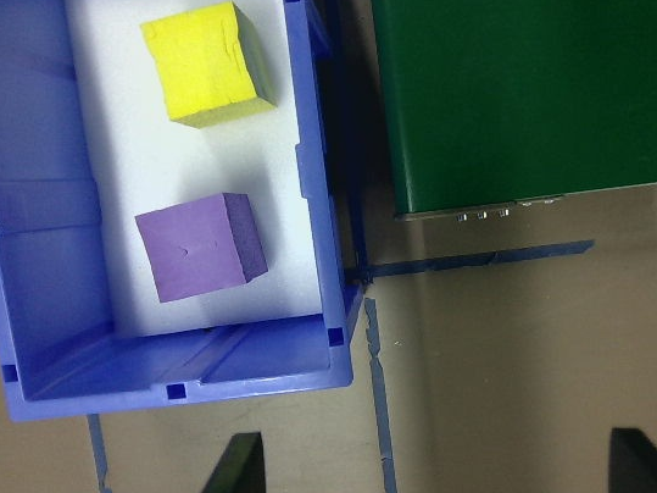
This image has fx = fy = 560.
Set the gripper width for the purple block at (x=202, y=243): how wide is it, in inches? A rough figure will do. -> About 3 in
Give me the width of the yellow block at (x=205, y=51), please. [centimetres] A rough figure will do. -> About 7 cm
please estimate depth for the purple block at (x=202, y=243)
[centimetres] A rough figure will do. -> About 36 cm
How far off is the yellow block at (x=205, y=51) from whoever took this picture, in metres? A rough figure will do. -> About 0.35 m
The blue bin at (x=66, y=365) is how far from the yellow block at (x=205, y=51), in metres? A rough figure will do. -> About 0.22 m
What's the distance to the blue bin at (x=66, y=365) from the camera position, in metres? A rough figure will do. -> About 0.37 m
